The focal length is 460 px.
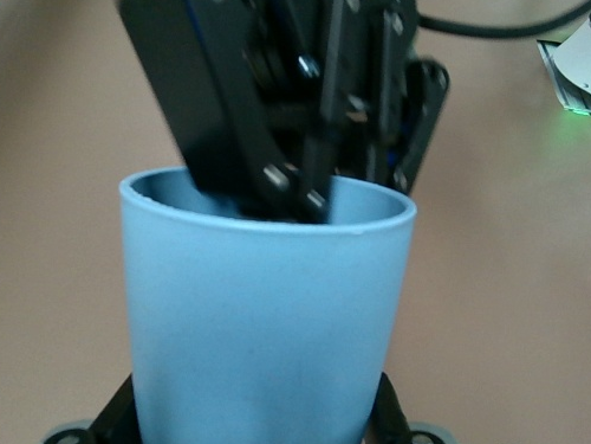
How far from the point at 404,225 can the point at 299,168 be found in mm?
34

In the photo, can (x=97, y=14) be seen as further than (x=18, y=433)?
Yes

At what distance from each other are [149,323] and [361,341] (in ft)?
0.173

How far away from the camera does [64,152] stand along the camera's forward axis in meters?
0.551

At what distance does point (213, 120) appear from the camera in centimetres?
11.0

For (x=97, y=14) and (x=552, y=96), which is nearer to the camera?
(x=97, y=14)

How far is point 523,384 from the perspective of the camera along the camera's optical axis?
48.7cm

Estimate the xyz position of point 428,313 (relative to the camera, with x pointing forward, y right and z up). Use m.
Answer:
(0.515, 0.148, -0.102)

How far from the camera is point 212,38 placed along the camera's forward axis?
0.105 metres

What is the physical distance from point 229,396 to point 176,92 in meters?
0.075

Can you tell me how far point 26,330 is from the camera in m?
0.433

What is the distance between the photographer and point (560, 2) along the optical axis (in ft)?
3.156

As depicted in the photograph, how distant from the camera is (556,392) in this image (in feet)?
1.601

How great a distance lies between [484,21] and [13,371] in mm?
925

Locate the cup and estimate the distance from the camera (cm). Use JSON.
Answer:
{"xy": [267, 329], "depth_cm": 10.5}

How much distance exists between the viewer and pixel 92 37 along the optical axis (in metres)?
0.668

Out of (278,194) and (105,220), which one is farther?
(105,220)

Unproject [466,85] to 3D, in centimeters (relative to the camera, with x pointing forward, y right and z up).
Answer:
(75.1, 28.1, 22.3)
